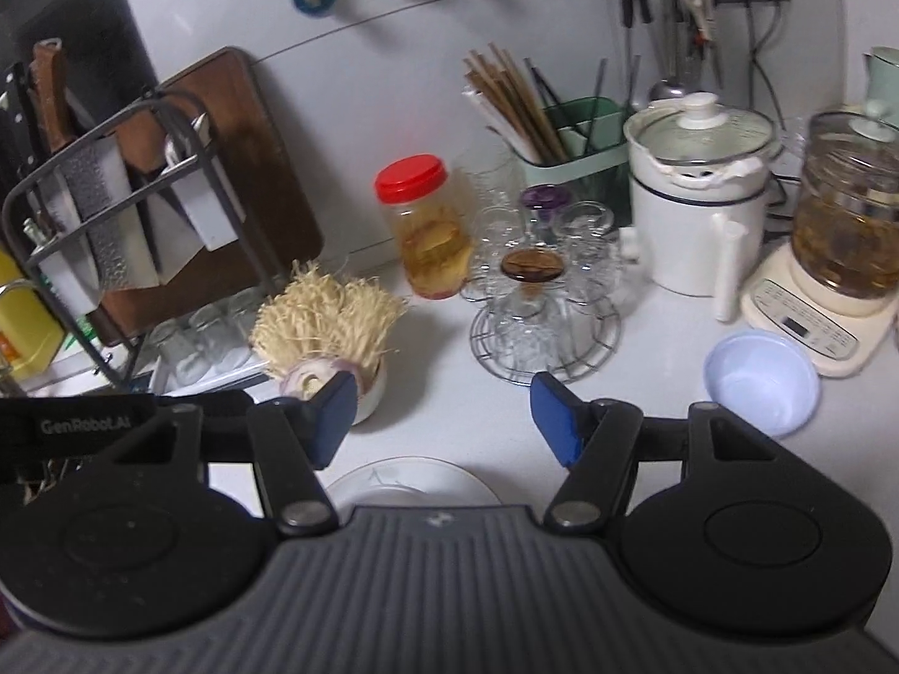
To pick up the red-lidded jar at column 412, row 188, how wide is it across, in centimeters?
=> 8.7 cm or so.
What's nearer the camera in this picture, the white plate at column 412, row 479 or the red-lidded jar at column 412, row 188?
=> That's the white plate.
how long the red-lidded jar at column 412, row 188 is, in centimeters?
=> I'd say 18.9 cm.
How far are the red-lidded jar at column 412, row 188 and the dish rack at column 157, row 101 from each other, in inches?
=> Best guess: 11.9 in.
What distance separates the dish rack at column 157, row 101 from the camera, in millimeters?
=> 359 mm.
